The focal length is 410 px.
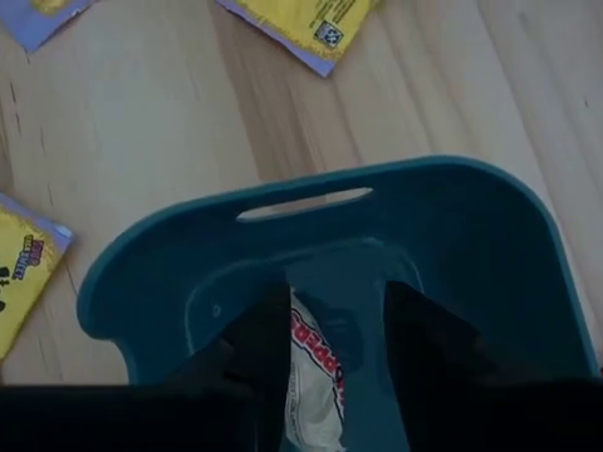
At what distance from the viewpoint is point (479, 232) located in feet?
0.50

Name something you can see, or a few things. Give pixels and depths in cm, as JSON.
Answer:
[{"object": "big teal bin", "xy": [474, 237], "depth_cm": 15.5}]

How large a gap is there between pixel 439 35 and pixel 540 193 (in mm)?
101

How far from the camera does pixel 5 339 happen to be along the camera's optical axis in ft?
0.56

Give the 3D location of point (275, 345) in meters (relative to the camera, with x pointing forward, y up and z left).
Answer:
(0.076, -0.022, 0.005)

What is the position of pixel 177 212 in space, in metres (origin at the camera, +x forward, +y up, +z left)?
(0.112, 0.004, 0.034)

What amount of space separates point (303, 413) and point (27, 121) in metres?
0.18

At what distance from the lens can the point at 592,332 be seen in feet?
0.69

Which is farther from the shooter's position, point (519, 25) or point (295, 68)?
point (519, 25)

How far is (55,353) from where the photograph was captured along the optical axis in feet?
0.58

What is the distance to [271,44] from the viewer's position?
210 mm

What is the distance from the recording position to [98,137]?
0.19 metres

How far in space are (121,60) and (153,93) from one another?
23 mm

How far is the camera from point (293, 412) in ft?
0.53

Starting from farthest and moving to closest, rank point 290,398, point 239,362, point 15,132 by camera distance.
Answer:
point 15,132 > point 290,398 > point 239,362

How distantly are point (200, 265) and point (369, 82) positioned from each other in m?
0.13

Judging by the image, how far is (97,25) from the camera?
19.9 cm

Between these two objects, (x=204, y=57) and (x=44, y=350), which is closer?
(x=44, y=350)
